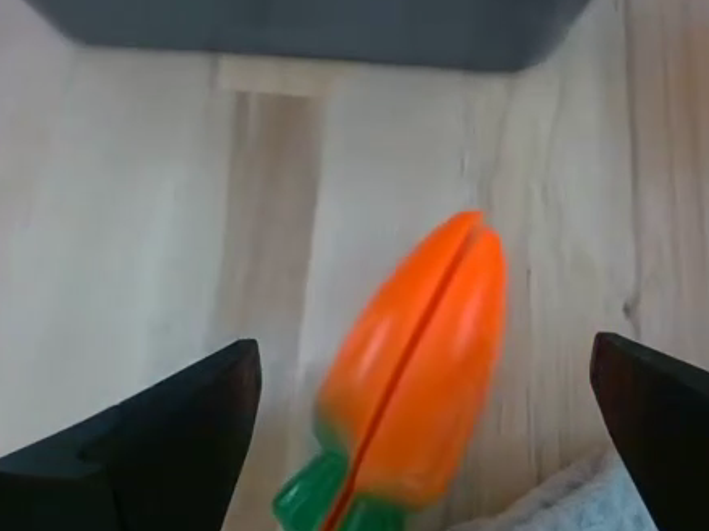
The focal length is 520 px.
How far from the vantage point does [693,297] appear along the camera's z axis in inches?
6.09

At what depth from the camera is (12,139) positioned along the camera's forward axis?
0.569ft

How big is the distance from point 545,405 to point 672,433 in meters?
0.071

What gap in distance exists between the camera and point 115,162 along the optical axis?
0.171 metres

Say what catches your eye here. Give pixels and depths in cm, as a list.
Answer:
- orange carrot [409,375]: 11.7 cm

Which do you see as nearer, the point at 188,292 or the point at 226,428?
the point at 226,428

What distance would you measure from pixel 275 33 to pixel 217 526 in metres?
0.134

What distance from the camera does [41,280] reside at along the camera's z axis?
162 mm

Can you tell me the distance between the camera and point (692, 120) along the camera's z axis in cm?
16.9

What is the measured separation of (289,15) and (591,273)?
0.385 feet

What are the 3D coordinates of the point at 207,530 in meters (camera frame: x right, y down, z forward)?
(-0.023, 0.042, 0.084)

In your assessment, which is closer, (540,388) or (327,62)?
(540,388)

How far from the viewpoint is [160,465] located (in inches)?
2.73

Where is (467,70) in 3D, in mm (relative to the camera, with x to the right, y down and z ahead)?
(37, -64, 170)

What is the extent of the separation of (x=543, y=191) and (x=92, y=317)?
0.144 metres

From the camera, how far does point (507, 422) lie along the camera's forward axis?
148mm

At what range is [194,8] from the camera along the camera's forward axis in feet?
0.493

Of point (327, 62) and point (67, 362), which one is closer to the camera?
point (67, 362)
